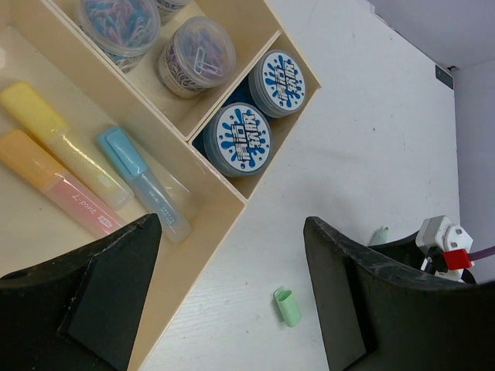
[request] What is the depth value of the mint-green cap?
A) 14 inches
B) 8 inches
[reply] A)
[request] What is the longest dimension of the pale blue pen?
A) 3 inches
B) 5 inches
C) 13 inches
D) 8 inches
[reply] B)
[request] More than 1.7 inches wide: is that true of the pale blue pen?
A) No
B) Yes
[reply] A)
